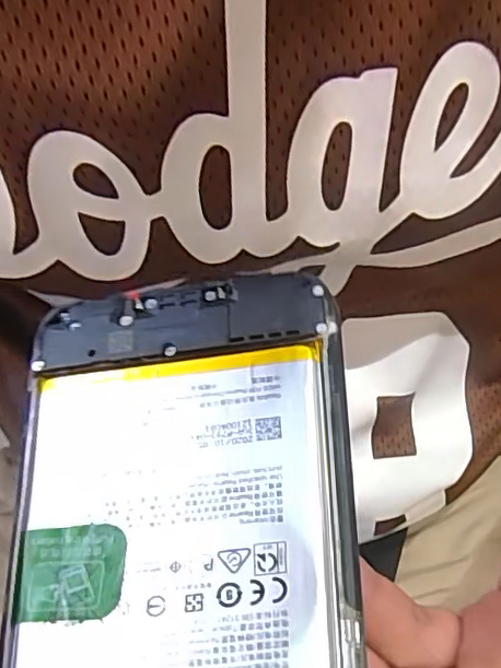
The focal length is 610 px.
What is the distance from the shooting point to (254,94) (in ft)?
0.584

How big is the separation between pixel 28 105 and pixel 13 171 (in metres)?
0.021

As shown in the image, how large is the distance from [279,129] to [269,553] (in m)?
0.115

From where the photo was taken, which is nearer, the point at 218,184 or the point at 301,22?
the point at 301,22

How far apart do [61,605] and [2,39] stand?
131 millimetres

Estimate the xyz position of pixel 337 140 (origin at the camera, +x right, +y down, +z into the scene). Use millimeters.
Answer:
(26, -48, 184)

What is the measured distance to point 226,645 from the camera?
0.107m

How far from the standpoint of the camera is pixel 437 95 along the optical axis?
179mm

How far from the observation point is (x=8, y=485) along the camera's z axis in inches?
16.13

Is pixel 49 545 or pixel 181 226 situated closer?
pixel 49 545

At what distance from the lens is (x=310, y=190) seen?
0.634 feet

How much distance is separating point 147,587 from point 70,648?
19 millimetres

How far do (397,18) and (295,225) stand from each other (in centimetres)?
5.8

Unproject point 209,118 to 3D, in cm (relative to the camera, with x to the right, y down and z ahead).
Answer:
(-0.7, -5.0, 18.2)

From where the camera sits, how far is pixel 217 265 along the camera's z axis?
0.697ft

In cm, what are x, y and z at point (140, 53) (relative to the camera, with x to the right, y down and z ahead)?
(-2.2, -5.9, 17.2)

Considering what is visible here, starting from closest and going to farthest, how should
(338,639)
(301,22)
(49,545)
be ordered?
(338,639) < (49,545) < (301,22)

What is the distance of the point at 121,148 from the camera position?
0.612 feet

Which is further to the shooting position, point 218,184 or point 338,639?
point 218,184

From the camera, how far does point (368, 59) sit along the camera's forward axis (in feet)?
0.565

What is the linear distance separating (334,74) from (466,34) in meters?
0.035

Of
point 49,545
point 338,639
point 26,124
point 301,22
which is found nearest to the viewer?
point 338,639

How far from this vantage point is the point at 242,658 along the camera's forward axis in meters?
0.105
